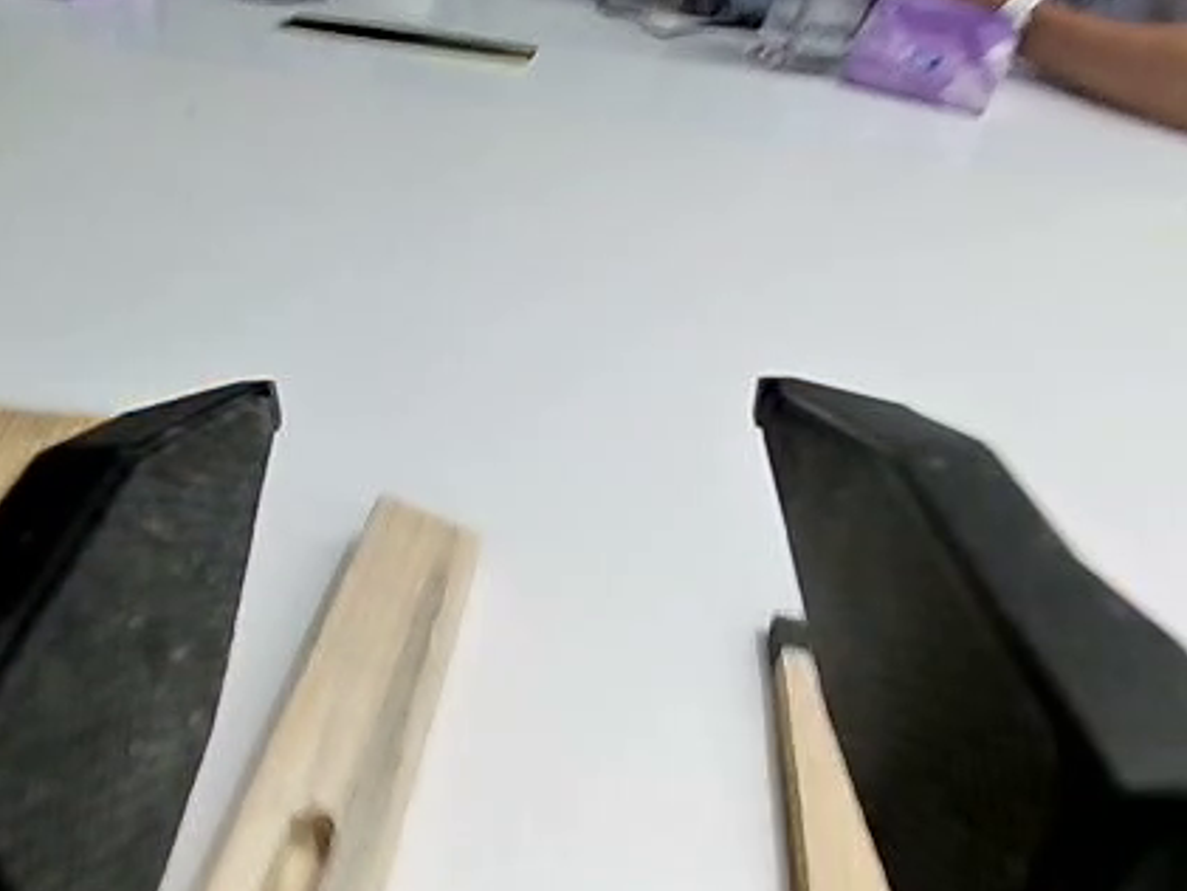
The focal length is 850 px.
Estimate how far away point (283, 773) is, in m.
0.179
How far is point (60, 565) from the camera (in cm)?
6.0
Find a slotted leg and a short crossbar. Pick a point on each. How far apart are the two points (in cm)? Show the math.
Slotted leg: pixel (334, 757), depth ≈ 18.2 cm
Short crossbar: pixel (827, 816), depth ≈ 19.3 cm
Difference across the image ≈ 11.0 cm
Depth difference = 19.3 - 18.2 = 1.1 cm
Distance = sqrt(difference across the image^2 + depth difference^2) = sqrt(11.0^2 + 1.1^2) = 11.1 cm
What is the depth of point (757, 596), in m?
0.252
